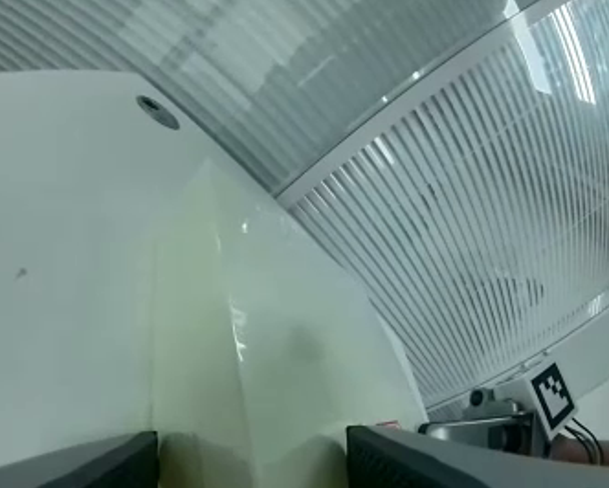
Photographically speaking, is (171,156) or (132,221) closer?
(132,221)

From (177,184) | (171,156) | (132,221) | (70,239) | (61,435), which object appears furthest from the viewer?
(171,156)

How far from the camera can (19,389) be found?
0.056 metres

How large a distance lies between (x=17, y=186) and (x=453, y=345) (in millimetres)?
1016

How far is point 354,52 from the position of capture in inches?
16.52

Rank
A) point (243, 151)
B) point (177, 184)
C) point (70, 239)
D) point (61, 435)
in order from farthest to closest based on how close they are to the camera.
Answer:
1. point (243, 151)
2. point (177, 184)
3. point (70, 239)
4. point (61, 435)

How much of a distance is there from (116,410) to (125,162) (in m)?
0.197

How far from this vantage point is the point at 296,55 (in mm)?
413

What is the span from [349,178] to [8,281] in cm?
51.8

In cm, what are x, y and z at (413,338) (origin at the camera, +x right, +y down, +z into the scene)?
(32.8, 26.5, 77.6)

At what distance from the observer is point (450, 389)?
956 millimetres

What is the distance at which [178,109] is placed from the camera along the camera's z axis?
0.398m

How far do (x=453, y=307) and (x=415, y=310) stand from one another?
117 millimetres

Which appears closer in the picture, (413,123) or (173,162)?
(173,162)

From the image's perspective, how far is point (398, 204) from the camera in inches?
22.36

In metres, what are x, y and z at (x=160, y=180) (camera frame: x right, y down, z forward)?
(-0.126, -0.061, 0.229)

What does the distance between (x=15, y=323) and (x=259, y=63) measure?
0.468m

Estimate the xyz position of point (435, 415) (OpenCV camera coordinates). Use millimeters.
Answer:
(615, 725, 1057)

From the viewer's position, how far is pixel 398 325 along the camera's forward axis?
0.736 metres

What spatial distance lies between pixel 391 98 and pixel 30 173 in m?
0.497

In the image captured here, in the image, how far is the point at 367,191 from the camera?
549 mm

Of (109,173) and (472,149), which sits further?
(472,149)

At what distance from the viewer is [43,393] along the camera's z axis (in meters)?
0.062
